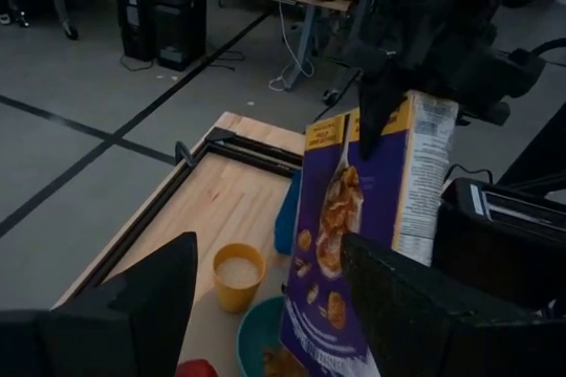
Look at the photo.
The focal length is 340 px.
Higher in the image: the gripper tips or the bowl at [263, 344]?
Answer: the gripper tips
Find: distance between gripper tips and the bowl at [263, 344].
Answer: 17.2 inches
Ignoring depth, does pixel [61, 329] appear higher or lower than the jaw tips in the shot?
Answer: lower
